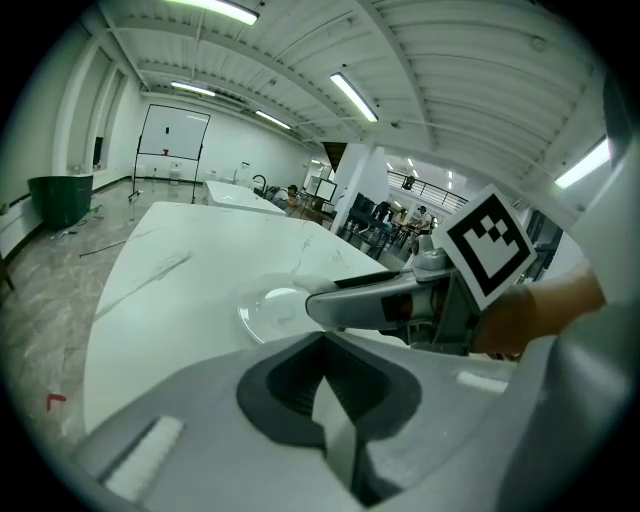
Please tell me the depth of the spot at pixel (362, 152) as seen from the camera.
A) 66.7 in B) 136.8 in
B)
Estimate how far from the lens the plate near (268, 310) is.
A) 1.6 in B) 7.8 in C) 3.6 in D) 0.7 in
B)
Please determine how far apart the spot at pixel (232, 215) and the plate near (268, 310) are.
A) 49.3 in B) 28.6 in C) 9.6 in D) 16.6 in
D)
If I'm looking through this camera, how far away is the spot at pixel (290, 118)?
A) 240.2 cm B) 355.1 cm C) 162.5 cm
B)
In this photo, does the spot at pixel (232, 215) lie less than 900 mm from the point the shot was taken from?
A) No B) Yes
B)
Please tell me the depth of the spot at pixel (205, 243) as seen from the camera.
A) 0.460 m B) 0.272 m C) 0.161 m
B)
